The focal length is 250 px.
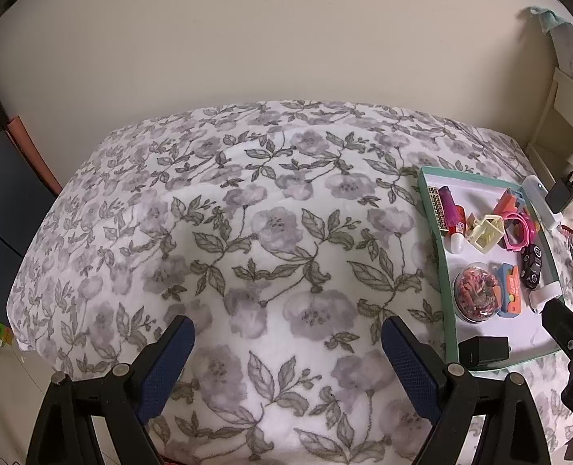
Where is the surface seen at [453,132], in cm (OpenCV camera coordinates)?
(37.6, -23.5, 43.4)

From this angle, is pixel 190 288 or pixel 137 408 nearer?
pixel 137 408

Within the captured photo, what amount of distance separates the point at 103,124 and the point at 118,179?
469 mm

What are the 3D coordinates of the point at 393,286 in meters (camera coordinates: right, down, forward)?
(0.124, 0.061, 0.263)

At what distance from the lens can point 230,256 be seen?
31.2cm

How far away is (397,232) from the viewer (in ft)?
1.000

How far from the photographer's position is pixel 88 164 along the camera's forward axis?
1.865 ft

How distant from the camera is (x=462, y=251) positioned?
0.890 ft

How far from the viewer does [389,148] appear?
0.405m

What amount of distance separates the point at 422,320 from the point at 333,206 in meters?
0.192

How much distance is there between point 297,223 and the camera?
0.330 m

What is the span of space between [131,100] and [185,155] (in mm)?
421

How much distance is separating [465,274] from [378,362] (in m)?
0.145

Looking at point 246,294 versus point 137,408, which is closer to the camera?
point 137,408

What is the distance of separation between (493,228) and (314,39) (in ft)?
1.661

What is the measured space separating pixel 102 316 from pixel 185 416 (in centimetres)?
19.7

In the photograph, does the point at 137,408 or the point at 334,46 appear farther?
the point at 334,46

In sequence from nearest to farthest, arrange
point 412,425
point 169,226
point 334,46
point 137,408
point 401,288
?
1. point 137,408
2. point 412,425
3. point 401,288
4. point 169,226
5. point 334,46

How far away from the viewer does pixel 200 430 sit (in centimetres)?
18.7

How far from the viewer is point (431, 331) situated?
22.5 cm

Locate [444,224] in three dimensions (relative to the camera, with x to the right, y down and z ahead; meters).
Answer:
(0.210, -0.014, 0.283)

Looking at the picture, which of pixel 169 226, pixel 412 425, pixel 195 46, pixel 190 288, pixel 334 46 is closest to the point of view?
pixel 412 425

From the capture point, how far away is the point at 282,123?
0.485 metres
